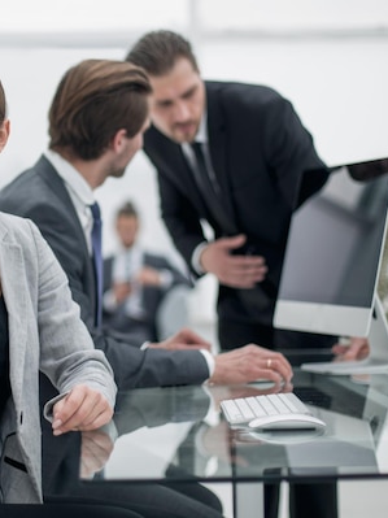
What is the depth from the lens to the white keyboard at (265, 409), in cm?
146.4
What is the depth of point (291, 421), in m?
1.303
